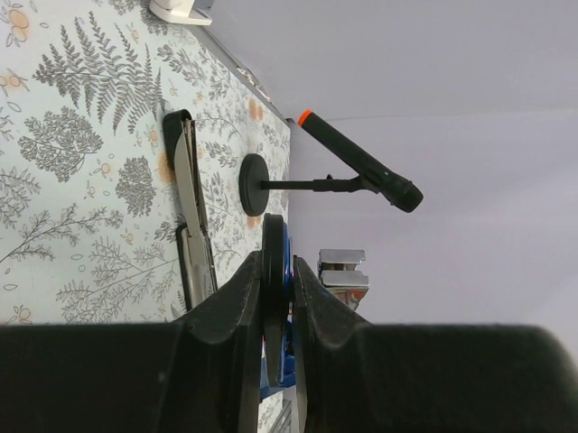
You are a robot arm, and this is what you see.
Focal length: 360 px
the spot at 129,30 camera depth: 34.3 centimetres
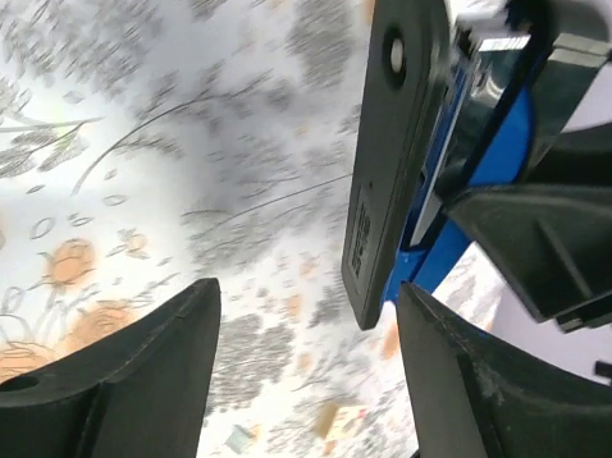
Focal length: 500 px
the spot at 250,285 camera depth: 29.6 centimetres
